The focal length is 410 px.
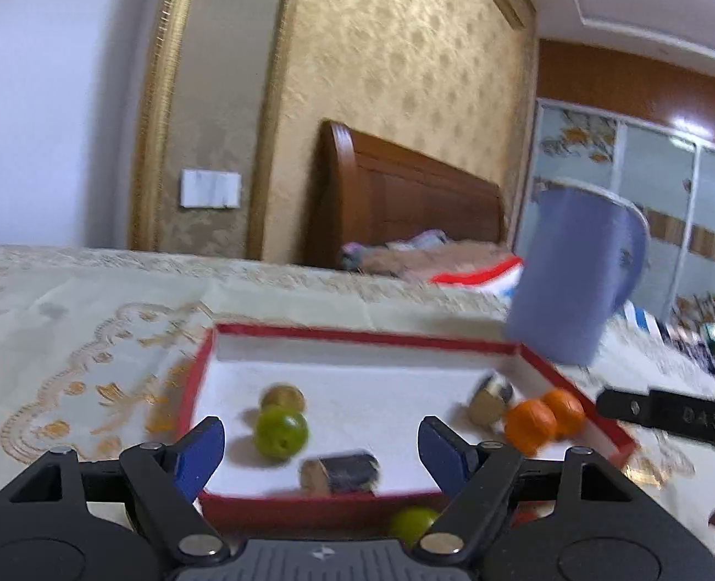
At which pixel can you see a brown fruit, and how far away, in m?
(282, 398), 0.262 m

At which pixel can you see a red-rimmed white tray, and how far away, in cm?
(464, 344), 40.2 cm

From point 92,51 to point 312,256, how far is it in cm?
93.1

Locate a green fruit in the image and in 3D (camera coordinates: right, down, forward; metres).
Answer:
(281, 432), at (-0.043, 0.081, 0.223)

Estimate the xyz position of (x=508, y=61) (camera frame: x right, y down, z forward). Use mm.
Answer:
(1093, -1632, 2458)

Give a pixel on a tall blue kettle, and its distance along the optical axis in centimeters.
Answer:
(574,278), 47.8 centimeters

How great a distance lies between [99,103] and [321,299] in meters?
0.727

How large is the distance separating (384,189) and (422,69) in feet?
2.237

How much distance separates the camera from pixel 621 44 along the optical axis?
2482mm

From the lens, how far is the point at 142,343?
341 mm

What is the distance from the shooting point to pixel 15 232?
0.660 m

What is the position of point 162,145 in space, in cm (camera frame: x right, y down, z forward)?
(-43.2, -33.8, 82.0)

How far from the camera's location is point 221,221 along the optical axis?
1.029 m

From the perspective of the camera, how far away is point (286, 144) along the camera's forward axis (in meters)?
1.188

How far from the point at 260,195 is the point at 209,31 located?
0.484m

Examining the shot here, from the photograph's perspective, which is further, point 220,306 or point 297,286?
point 297,286

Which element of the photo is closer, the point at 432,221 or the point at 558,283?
the point at 558,283

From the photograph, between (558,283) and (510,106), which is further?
(510,106)

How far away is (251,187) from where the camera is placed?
108.3 centimetres

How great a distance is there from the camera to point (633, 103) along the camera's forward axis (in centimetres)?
266.8

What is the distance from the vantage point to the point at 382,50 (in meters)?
1.422
